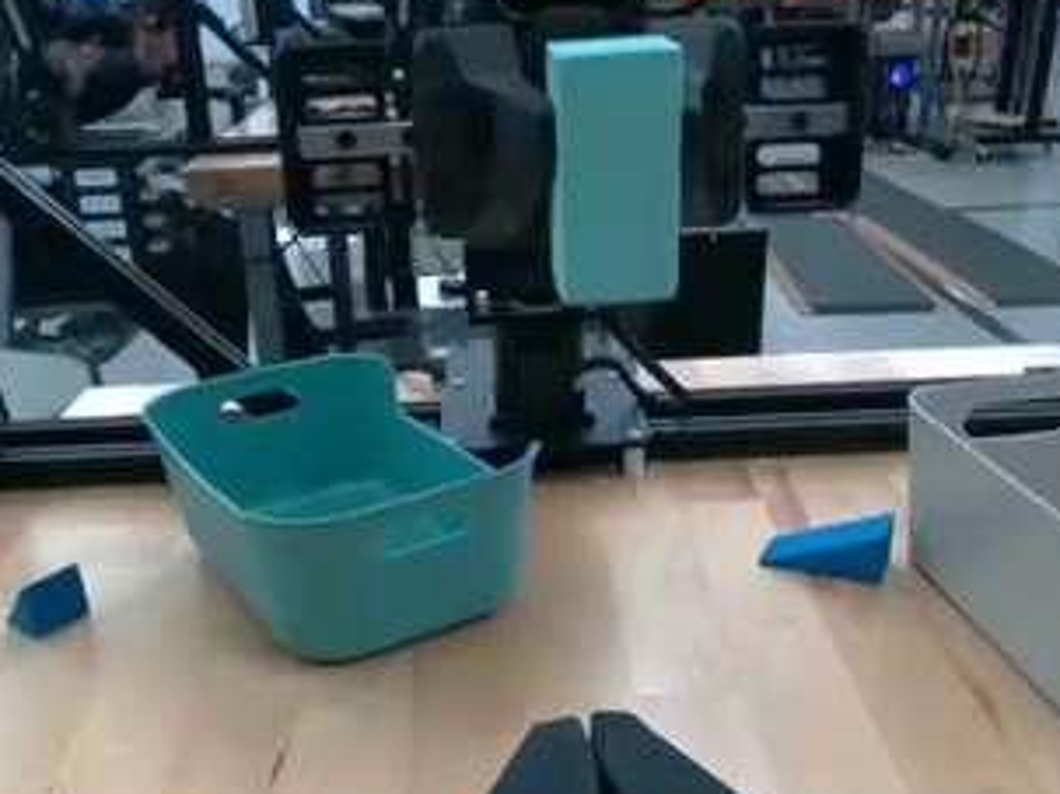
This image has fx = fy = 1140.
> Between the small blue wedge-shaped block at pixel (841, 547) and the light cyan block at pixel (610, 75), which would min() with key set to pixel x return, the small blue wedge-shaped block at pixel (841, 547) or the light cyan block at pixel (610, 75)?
the light cyan block
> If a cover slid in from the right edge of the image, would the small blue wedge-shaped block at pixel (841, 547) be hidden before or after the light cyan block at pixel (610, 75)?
before
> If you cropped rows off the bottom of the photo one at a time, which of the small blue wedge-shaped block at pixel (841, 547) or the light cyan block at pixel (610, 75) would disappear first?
the small blue wedge-shaped block
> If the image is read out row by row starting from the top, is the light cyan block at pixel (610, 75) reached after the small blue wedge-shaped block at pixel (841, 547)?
no
